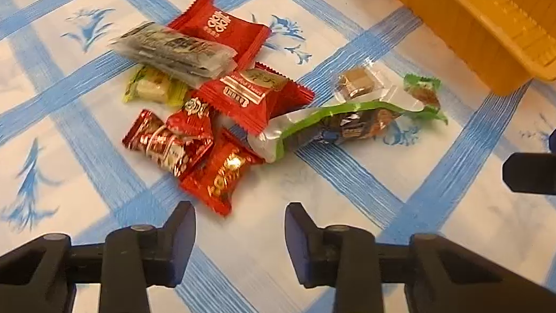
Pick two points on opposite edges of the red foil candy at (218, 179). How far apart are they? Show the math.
True span: about 4.2 cm
Endpoints: (200, 202), (245, 146)
Span in the image = sqrt((245 - 200)^2 + (202 - 146)^2) = 72 px
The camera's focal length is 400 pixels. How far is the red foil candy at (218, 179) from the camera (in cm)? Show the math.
Depth = focal length * true span / span in the image = 400 * 4.2 / 72 = 23.3 cm
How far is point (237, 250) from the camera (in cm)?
21.6
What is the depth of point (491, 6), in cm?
37.3
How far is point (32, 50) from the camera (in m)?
0.308
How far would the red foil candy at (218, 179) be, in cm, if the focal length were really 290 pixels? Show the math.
Depth = focal length * true span / span in the image = 290 * 4.2 / 72 = 16.9 cm
